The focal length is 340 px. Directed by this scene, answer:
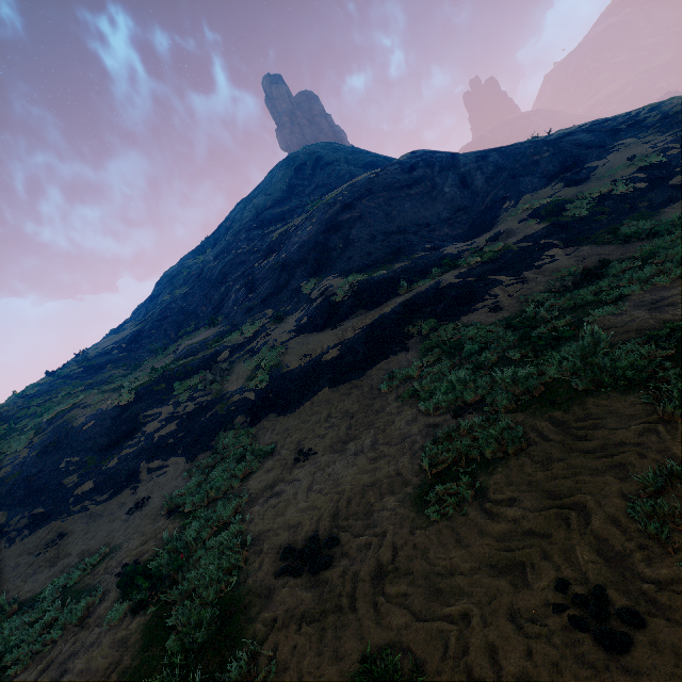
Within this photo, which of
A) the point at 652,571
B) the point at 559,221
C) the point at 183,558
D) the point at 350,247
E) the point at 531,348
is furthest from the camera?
the point at 350,247

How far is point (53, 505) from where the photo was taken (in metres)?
11.4

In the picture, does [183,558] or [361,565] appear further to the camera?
[183,558]

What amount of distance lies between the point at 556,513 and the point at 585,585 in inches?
26.9

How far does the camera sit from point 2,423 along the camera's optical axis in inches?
776

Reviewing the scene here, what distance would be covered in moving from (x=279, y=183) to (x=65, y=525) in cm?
3448

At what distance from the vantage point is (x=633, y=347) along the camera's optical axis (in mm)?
4801

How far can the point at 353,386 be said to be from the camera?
400 inches

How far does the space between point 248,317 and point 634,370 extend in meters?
17.1

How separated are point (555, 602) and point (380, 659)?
1.35 m

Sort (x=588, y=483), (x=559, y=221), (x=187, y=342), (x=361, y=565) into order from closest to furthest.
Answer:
1. (x=588, y=483)
2. (x=361, y=565)
3. (x=559, y=221)
4. (x=187, y=342)

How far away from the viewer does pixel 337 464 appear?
6219 millimetres

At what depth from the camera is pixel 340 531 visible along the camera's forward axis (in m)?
4.31

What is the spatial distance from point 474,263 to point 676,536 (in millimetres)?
11723

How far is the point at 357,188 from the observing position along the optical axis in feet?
76.0

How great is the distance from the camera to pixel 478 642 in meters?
2.34

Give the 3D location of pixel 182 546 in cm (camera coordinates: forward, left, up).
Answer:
(566, 263, -340)

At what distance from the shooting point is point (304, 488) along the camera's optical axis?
5930 mm

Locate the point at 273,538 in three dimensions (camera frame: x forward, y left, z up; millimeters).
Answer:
(4918, 976, -2851)

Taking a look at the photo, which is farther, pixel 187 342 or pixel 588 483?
pixel 187 342

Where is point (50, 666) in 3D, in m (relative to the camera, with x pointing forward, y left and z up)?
(4.66, 3.97, -4.45)

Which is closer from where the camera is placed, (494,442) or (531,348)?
(494,442)

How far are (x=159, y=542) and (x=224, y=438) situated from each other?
406cm
